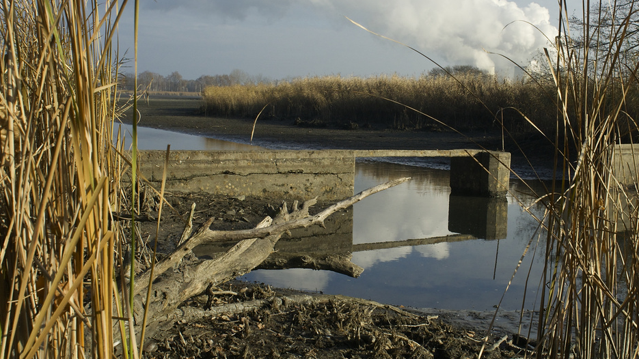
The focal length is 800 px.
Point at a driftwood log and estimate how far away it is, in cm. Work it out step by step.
Position in the image: (224, 265)
Endpoints: (134, 305), (408, 178)
Apparent size = √((408 - 134)² + (305 - 178)²) = 302 px
Real size ≈ 170.0 cm
Depth = focal length · real size / apparent size = 800 · 170.0 / 302 = 450.3 cm
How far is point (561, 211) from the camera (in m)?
3.268
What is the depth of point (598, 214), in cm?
327.0
